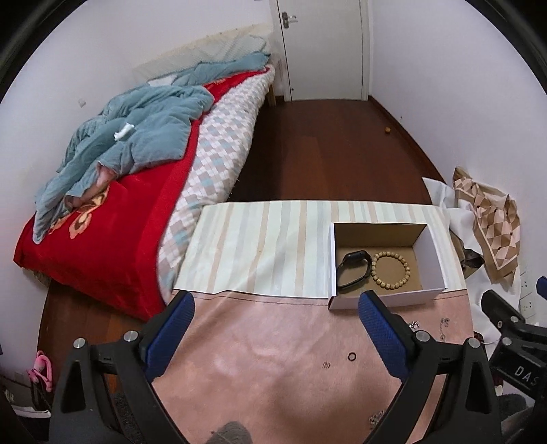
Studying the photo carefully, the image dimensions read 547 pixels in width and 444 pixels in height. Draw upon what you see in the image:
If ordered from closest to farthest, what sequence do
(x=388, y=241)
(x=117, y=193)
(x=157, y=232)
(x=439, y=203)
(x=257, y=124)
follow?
(x=388, y=241)
(x=157, y=232)
(x=117, y=193)
(x=439, y=203)
(x=257, y=124)

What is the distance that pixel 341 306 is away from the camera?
28.5 cm

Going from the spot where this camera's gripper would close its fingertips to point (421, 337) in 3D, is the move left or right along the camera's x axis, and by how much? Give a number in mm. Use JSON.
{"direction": "right", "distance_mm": 60}

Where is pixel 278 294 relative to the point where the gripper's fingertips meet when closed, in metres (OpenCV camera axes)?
(0.005, 0.068, 0.201)

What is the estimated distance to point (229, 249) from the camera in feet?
1.30

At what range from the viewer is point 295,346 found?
278 mm

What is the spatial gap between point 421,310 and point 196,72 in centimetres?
215.7

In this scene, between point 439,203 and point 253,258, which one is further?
point 439,203

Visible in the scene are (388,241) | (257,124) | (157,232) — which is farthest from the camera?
(257,124)

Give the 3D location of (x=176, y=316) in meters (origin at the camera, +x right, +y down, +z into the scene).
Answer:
(-0.046, 0.039, 0.084)

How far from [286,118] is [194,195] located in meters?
1.54

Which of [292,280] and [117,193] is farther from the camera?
[117,193]

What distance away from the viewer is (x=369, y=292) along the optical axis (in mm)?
101

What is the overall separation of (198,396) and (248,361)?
10.7 cm

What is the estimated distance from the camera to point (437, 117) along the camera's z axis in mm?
820

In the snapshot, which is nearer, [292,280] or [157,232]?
[292,280]

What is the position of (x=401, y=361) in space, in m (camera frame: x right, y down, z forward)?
(0.049, 0.050, 0.059)

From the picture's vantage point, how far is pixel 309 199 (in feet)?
3.42

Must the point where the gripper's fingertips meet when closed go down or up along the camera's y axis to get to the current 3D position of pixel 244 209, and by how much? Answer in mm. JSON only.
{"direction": "up", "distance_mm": 84}

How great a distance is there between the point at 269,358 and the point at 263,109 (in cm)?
216.4

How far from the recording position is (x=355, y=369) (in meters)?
0.24

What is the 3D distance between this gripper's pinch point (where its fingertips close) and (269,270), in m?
0.22

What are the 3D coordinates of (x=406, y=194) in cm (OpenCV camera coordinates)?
(72.8, -20.8, 98.6)

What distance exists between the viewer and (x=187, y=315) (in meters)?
0.10

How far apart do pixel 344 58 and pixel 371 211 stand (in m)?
2.07

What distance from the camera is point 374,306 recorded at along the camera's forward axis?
89 millimetres

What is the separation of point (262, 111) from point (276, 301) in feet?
6.59
